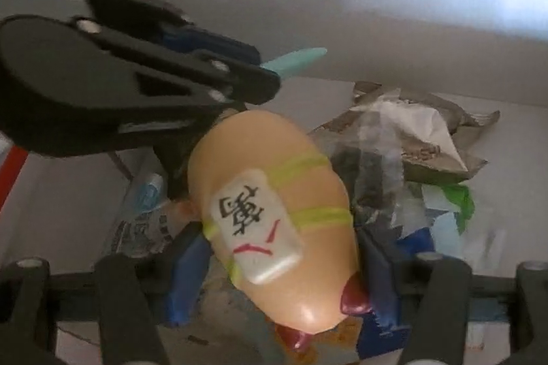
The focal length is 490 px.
How wide does the hand have to open to take the rounded orange toy?
39 millimetres.
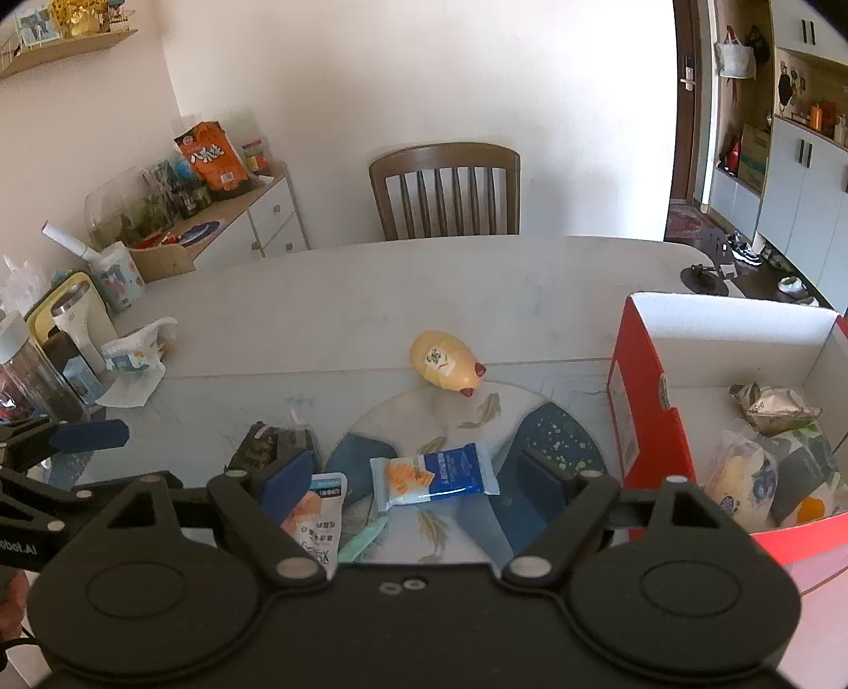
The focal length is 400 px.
How wide does the hand have to open to take the yellow toy?
47 millimetres.
